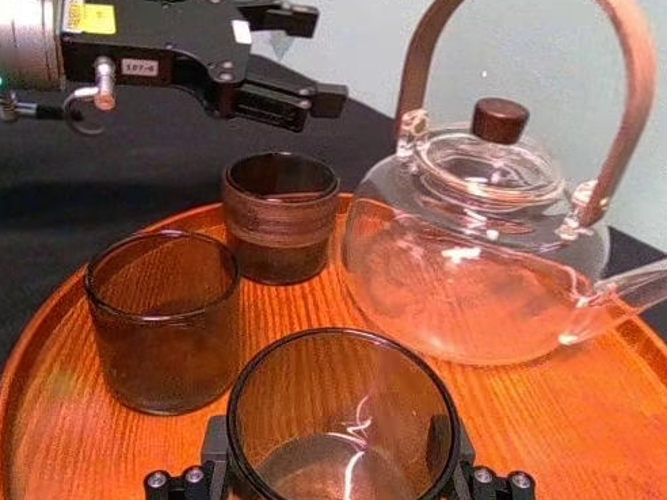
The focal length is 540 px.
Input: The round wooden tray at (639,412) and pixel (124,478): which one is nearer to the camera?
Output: pixel (124,478)
